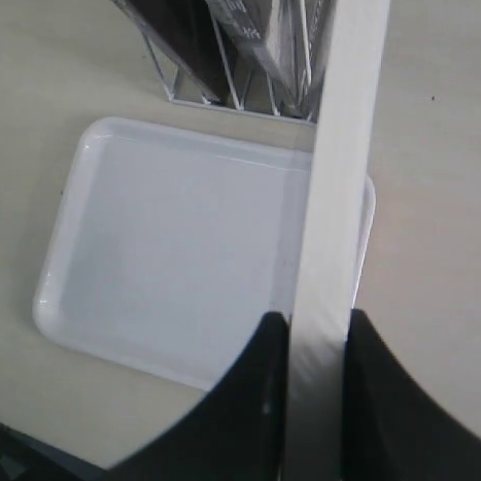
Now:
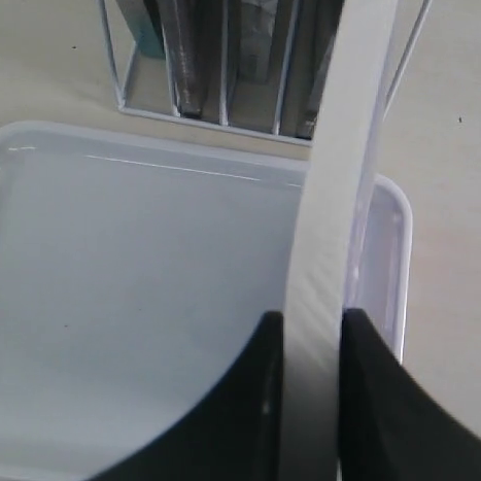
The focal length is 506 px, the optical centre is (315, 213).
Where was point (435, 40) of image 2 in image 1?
[416, 30]
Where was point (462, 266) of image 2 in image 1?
[422, 223]
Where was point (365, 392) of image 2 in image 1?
on the gripper
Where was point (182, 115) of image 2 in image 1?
[211, 103]
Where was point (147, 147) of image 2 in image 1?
[186, 128]
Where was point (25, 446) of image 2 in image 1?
[101, 330]
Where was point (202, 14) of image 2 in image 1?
[196, 31]
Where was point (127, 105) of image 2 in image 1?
[175, 97]
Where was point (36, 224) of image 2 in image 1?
[115, 182]
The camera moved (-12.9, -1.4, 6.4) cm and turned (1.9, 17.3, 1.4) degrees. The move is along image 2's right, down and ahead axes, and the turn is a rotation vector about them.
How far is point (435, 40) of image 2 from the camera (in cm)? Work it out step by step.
Match in image 1: (416, 30)
Lens distortion: small
With the camera's turn undone = (416, 30) rotated by (-1.9, -17.3, -1.4) degrees = (257, 51)
Parallax in x = 257 - 435 = -178 px
Pixels from centre = 257 - 315 = -58 px
Depth = (focal length * move right - pixels from centre * move ahead) / parallax = (506 * (-12.9) - (-58) * 6.4) / (-178) = (-6527.4 - (-371.2)) / (-178) = -6156.2 / (-178) = 34.6 cm
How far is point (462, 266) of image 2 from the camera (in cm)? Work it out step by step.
Match in image 1: (422, 223)
Lens distortion: small
With the camera's turn undone = (422, 223) rotated by (-1.9, -17.3, -1.4) degrees = (268, 239)
Parallax in x = 268 - 462 = -194 px
Pixels from centre = 268 - 315 = -47 px
Depth = (focal length * move right - pixels from centre * move ahead) / parallax = (506 * (-12.9) - (-47) * 6.4) / (-194) = (-6527.4 - (-300.8)) / (-194) = -6226.6 / (-194) = 32.1 cm
